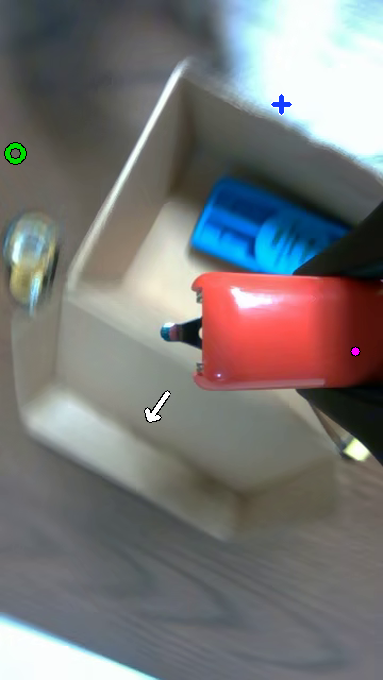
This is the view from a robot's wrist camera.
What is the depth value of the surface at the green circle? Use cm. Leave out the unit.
29.1

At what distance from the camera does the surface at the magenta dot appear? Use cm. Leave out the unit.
6.4

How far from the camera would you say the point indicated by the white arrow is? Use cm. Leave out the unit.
28.5

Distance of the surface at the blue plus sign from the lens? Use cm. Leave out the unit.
26.6

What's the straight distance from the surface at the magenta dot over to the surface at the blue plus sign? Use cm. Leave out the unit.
27.6

